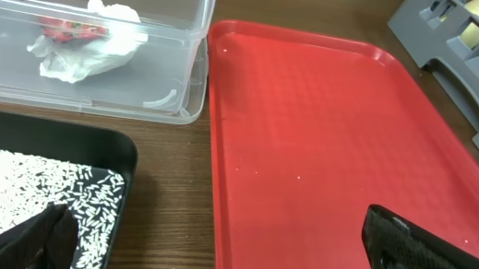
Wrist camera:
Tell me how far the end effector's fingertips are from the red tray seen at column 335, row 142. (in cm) 26.1
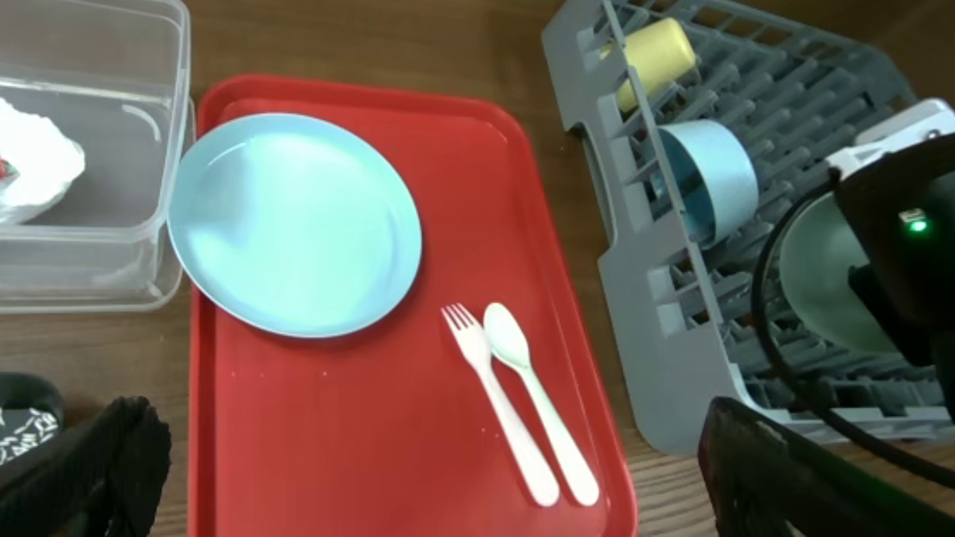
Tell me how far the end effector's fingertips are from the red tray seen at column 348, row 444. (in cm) 29.5
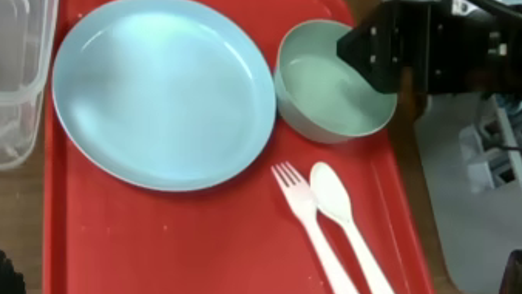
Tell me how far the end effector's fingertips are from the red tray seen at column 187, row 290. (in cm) 29.1
